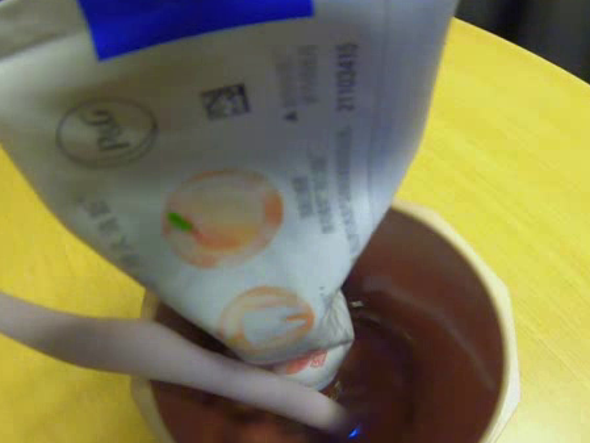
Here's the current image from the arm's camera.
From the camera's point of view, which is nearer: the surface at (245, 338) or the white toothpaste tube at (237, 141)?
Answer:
white toothpaste tube at (237, 141)
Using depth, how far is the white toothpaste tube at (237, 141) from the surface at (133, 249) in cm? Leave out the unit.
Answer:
2.1
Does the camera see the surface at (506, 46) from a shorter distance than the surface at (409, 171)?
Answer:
No
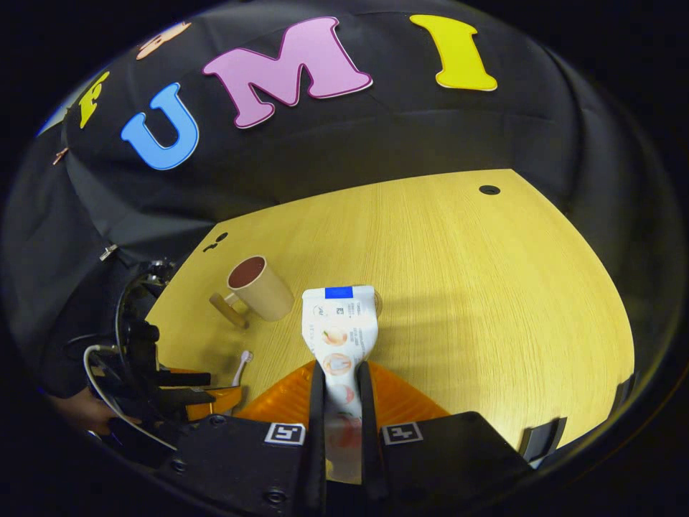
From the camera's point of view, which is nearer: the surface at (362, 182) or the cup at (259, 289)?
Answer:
cup at (259, 289)
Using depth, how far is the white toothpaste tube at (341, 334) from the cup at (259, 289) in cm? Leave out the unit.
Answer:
22.9
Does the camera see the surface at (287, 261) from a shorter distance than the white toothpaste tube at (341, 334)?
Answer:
No
